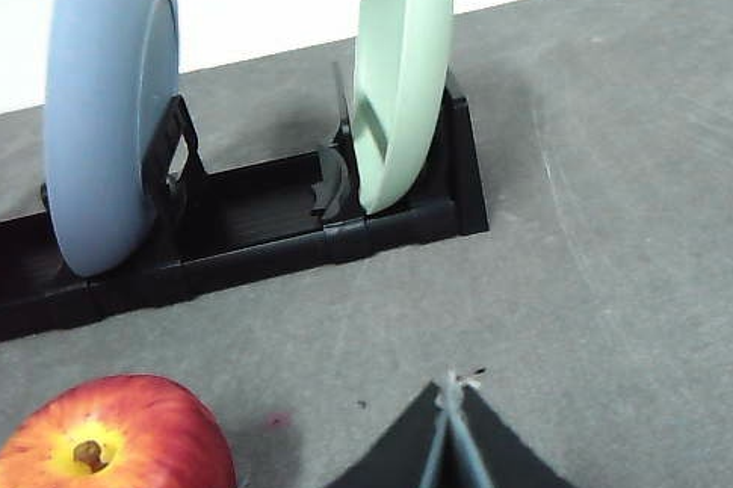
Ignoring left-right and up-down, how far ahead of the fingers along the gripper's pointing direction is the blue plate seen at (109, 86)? Something like 7.0 inches.
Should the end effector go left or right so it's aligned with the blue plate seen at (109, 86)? Pretty sure it's left.
